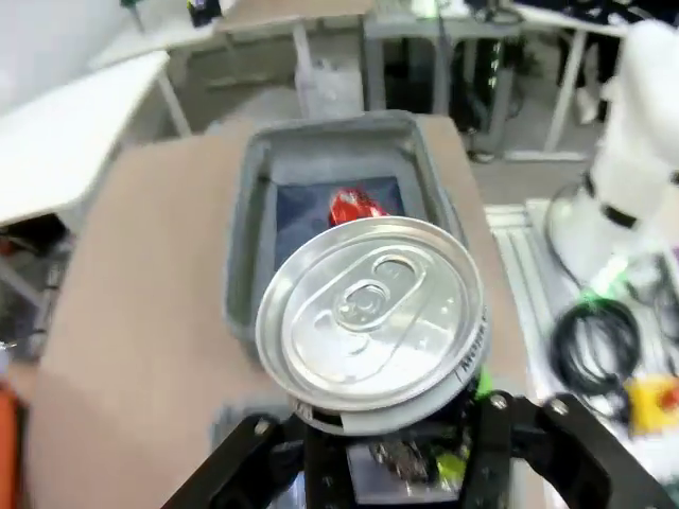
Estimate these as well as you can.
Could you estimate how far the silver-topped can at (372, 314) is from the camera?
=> 9.4 centimetres
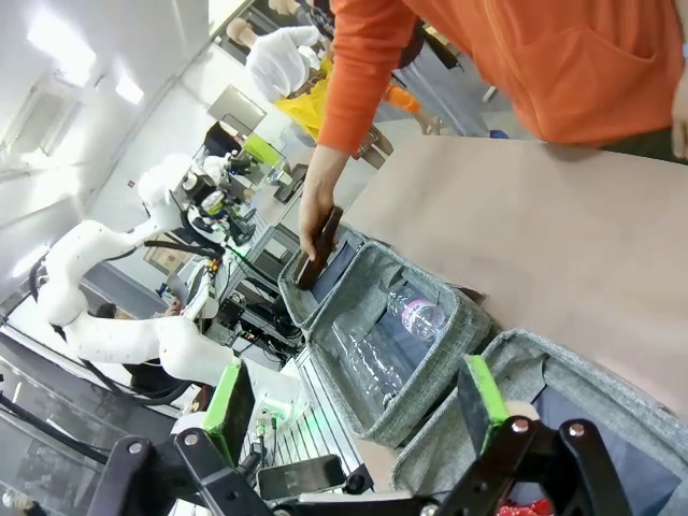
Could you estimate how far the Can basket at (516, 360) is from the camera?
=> 38.7 centimetres
